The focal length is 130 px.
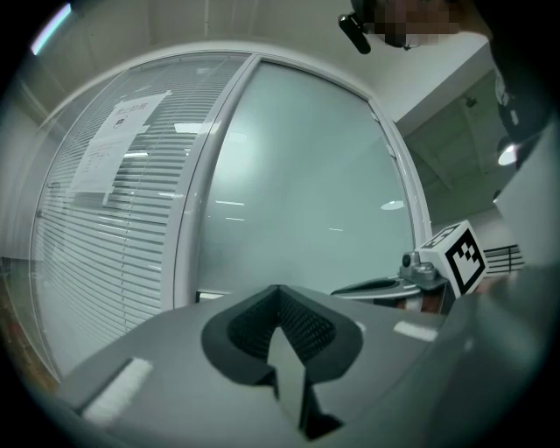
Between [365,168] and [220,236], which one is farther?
[365,168]

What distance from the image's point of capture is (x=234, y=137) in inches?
13.66

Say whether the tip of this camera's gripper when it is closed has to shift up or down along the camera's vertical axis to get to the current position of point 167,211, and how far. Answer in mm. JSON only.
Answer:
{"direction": "up", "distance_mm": 78}

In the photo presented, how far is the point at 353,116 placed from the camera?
53.9 cm

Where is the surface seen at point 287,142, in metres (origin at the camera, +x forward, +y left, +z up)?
(0.386, -0.025, 0.259)

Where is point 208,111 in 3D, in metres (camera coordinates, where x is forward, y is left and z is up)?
(0.305, 0.218, 0.342)

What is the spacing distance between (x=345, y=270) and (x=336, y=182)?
0.272m

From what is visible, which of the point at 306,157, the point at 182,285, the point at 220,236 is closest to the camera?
the point at 182,285

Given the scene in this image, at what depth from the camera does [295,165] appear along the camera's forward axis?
372 millimetres

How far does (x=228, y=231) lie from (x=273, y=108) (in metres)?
0.480

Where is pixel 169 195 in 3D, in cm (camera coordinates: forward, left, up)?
(23.9, 24.3, 6.0)

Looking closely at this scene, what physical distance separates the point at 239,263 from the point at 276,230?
118 mm

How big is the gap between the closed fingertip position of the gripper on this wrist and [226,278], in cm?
21.7

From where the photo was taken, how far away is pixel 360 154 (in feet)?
1.530

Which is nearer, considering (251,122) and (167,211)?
(167,211)

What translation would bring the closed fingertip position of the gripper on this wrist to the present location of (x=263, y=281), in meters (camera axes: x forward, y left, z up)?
(0.178, 0.044, -0.082)

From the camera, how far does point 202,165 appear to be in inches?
10.63

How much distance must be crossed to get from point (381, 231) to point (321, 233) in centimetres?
26.0

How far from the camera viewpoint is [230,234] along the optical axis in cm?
29.3

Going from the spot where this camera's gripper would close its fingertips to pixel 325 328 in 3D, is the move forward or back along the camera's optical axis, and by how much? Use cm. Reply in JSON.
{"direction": "back", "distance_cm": 5.9}

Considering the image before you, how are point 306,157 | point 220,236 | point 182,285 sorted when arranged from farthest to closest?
point 306,157
point 220,236
point 182,285

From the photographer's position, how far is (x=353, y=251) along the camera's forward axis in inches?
14.08

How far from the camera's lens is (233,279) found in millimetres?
274

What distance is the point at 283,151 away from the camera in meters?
0.373

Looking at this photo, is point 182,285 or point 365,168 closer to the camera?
point 182,285

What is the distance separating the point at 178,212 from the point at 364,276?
1.718 feet

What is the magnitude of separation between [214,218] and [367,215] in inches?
18.34
